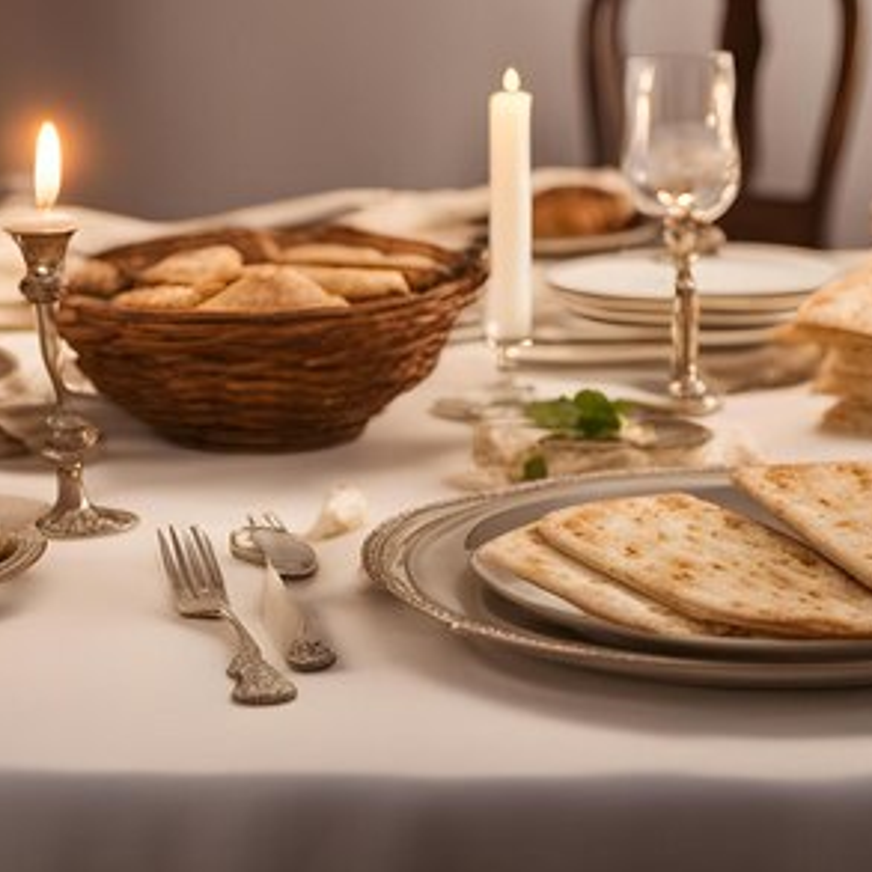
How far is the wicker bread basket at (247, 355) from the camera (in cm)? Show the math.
Endpoints: (61, 302), (474, 302)
True size ≈ 30.0 cm
Size in pixels = 474 - 61 = 413 px
Focal length ≈ 2370 px
Distance = focal length · true size / size in pixels = 2370 · 30.0 / 413 = 172.2 cm
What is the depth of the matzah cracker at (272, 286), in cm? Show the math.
Endpoints: (196, 308), (344, 298)
True size ≈ 10.7 cm
Size in pixels = √((344 - 196)² + (308 - 298)²) = 148 px
Distance = focal length · true size / size in pixels = 2370 · 10.7 / 148 = 171.3 cm
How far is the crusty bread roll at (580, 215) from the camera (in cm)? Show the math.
Endpoints: (531, 221), (642, 216)
True size ≈ 12.6 cm
Size in pixels = √((642 - 531)² + (221 - 216)²) = 111 px
Distance = focal length · true size / size in pixels = 2370 · 12.6 / 111 = 269.0 cm
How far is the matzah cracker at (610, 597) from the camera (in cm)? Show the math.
Endpoints: (493, 538), (710, 636)
True size ≈ 12.3 cm
Size in pixels = √((710 - 493)² + (636 - 538)²) = 238 px
Distance = focal length · true size / size in pixels = 2370 · 12.3 / 238 = 122.5 cm
